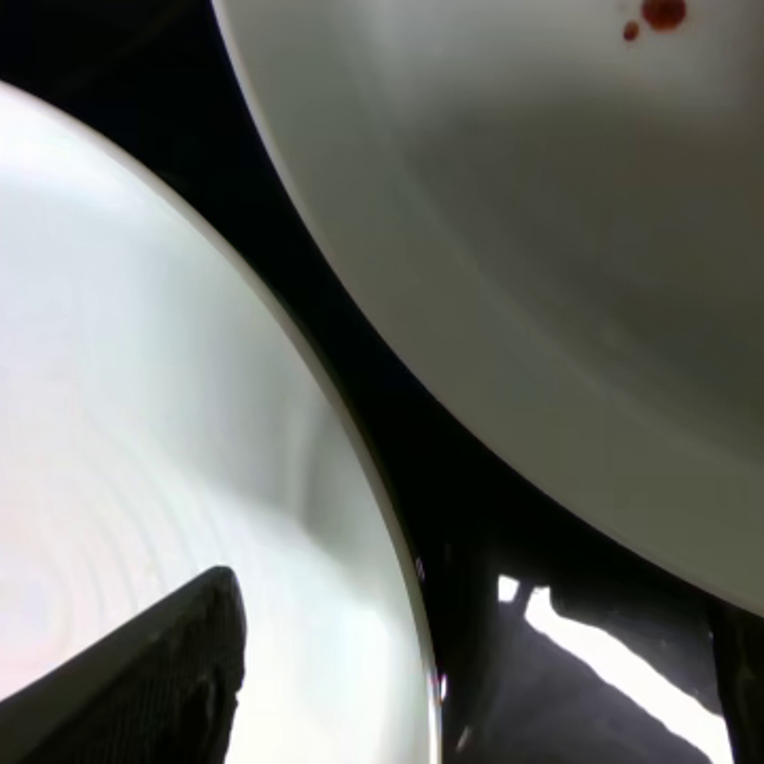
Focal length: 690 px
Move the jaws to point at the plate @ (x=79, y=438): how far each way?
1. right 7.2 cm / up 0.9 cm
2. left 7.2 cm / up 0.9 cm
2
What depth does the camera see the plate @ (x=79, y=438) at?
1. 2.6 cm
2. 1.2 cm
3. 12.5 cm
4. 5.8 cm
3
